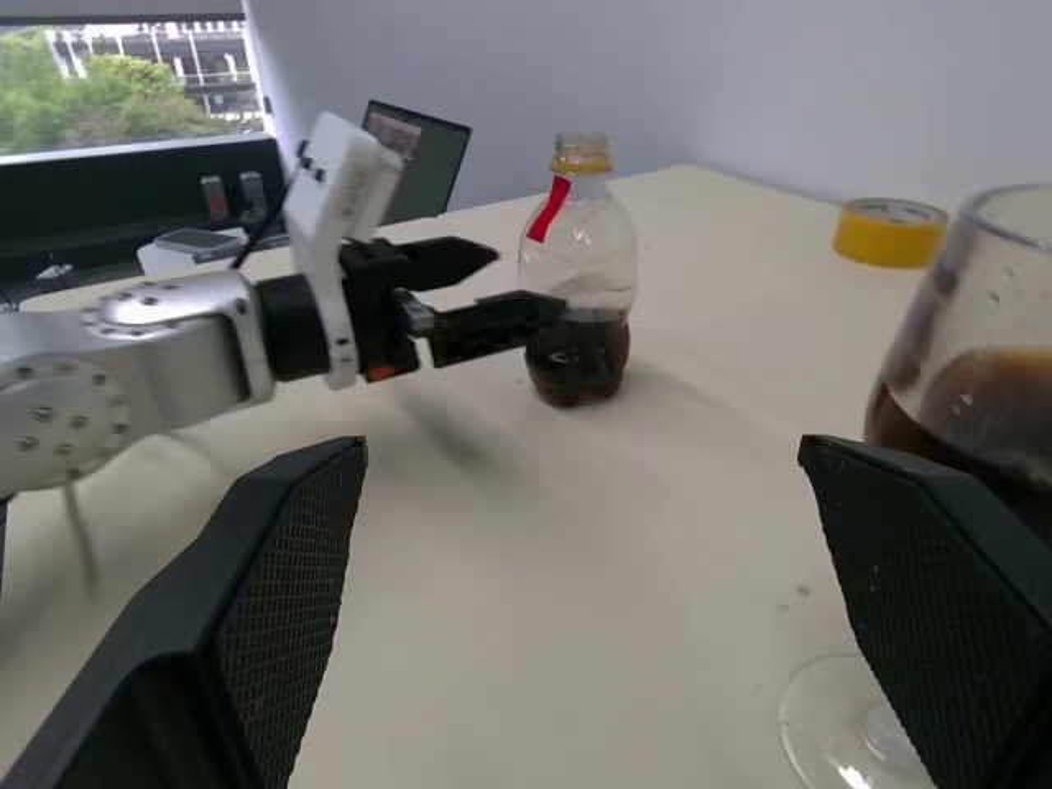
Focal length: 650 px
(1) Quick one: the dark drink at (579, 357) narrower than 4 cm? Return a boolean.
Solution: false
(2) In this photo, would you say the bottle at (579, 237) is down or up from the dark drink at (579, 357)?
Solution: up
